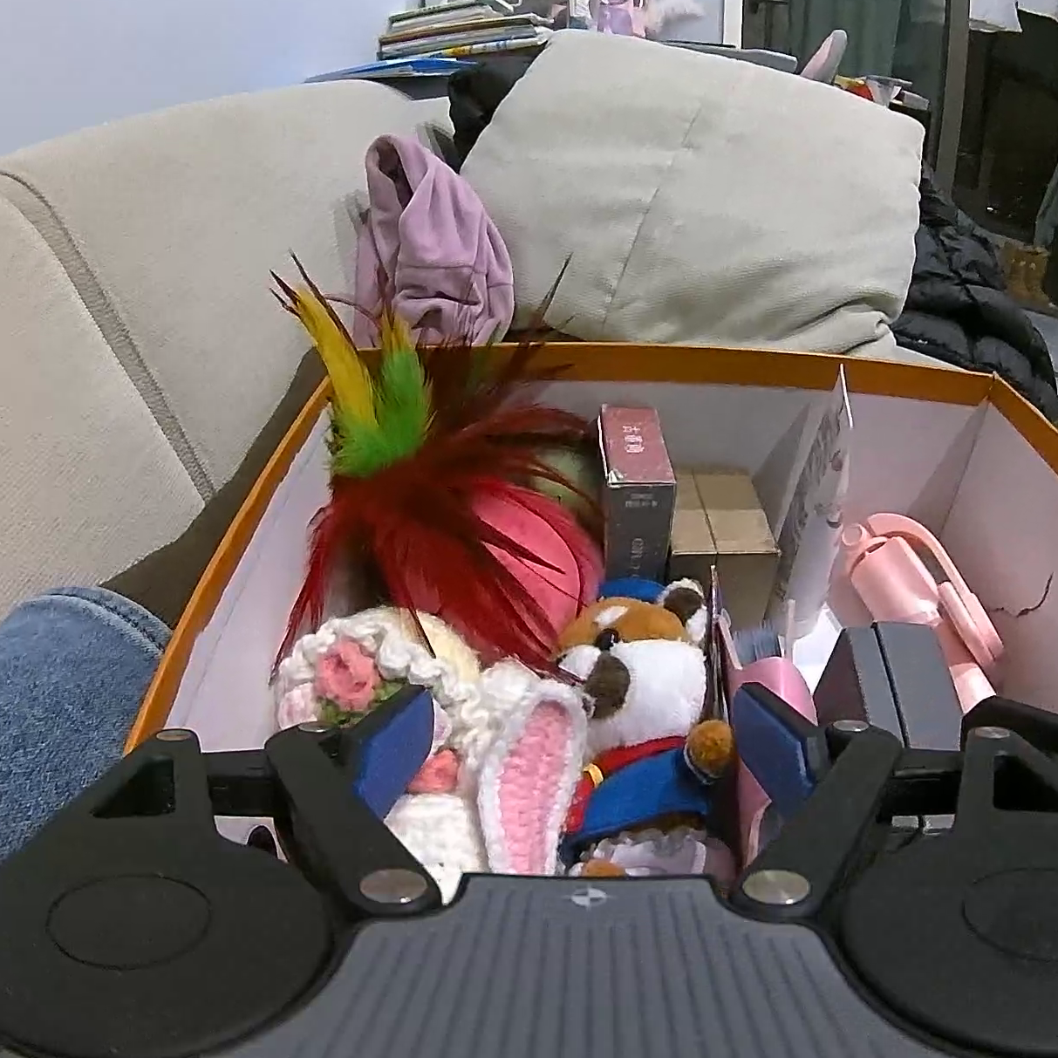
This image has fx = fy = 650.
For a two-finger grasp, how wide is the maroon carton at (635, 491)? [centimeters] Looks like 2.5 centimeters.
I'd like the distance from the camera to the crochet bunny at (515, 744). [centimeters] The camera is 15.7 centimeters from the crochet bunny at (515, 744).
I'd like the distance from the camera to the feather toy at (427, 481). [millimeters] 229 millimeters.
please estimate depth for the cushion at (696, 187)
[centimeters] It's 47.9 centimeters away.
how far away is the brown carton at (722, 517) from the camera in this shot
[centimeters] Around 25.4 centimeters.
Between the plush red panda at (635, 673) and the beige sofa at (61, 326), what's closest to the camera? I'd say the plush red panda.
